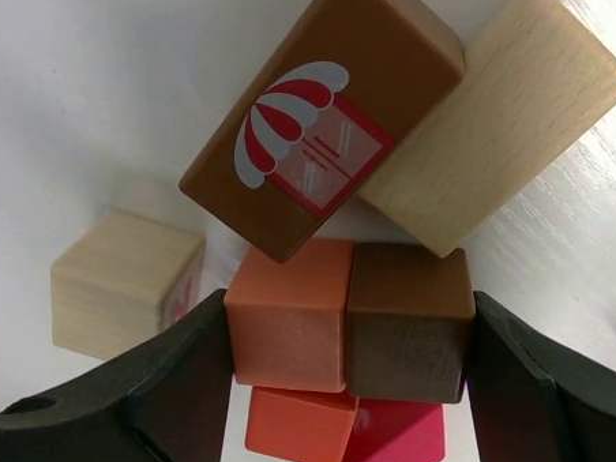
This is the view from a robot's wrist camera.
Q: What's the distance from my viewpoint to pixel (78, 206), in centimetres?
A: Roughly 16.4cm.
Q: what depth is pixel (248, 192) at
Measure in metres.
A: It's about 0.116m away.
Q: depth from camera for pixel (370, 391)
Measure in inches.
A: 5.3in, roughly.
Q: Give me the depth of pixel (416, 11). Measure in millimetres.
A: The camera is 101mm from pixel (416, 11).
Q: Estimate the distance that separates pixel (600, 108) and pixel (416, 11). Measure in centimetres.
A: They're about 4.3cm apart.
